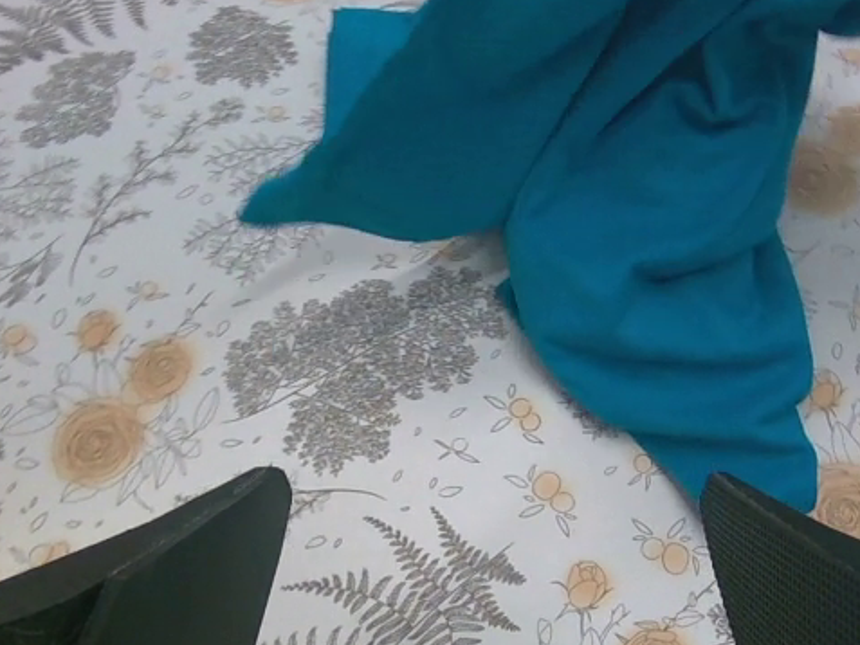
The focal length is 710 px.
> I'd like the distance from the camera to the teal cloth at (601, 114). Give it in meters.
Its depth is about 0.273 m.
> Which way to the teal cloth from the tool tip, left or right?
Confirmed: right.
